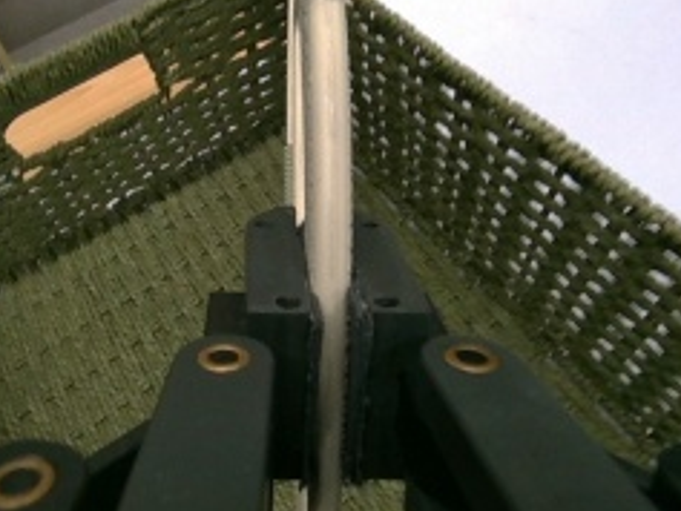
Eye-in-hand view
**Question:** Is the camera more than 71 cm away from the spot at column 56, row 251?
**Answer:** No.

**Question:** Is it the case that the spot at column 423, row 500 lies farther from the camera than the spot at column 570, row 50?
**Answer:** No.

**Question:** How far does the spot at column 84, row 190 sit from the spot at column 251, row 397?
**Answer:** 30.6 cm.

